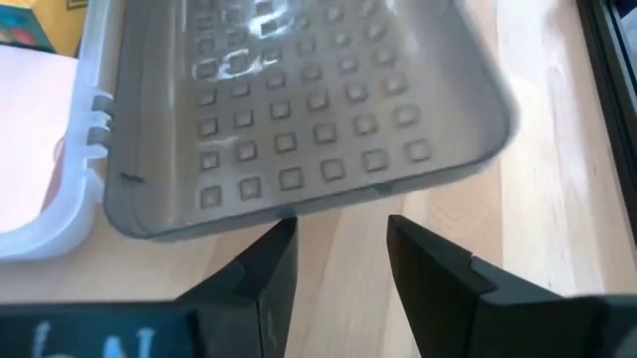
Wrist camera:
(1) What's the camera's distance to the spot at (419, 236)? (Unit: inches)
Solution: 3 in
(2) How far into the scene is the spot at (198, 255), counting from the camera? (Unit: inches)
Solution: 5 in
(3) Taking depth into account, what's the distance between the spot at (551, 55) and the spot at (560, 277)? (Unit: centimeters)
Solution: 21 cm
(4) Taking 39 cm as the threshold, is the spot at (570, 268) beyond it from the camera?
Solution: no
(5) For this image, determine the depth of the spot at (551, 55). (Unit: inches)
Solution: 11 in
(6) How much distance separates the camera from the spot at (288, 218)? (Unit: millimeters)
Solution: 104 mm
